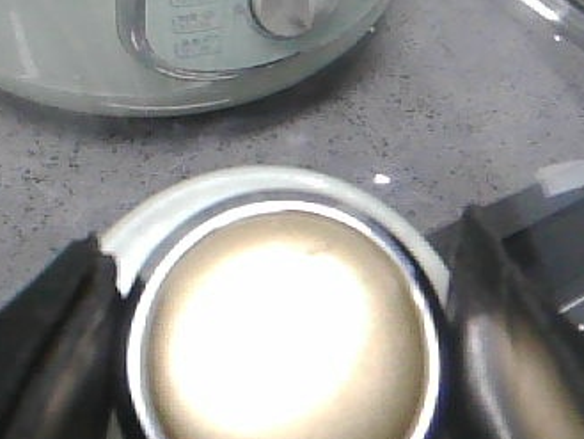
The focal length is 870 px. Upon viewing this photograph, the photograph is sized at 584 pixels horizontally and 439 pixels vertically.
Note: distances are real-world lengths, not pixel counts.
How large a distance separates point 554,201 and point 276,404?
29.2cm

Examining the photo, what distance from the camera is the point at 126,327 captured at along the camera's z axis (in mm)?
112

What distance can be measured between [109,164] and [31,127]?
41 mm

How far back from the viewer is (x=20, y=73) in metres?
0.34

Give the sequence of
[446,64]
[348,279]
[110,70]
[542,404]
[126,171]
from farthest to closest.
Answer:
[446,64]
[126,171]
[110,70]
[348,279]
[542,404]

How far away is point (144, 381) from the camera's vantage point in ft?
0.35

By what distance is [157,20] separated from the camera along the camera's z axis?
0.30m

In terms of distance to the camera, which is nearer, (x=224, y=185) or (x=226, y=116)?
(x=224, y=185)

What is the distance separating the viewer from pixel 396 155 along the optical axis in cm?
37.9

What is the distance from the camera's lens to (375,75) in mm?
405

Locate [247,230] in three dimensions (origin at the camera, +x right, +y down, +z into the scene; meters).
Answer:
(-0.006, 0.001, 0.115)

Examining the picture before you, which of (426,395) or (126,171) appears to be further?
(126,171)

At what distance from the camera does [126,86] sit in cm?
33.6

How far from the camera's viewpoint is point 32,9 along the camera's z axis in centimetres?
31.2

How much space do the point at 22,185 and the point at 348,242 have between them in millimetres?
270

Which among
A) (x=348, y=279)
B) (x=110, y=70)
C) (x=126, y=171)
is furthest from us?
(x=126, y=171)

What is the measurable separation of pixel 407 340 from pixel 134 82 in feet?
0.80

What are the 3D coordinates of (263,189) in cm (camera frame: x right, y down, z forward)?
(-0.4, -0.4, 11.9)

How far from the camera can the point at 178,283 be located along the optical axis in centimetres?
11.2

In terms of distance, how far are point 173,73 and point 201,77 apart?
1.1 cm

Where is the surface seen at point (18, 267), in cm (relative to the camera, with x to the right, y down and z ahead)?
(-10.3, 1.8, 33.5)
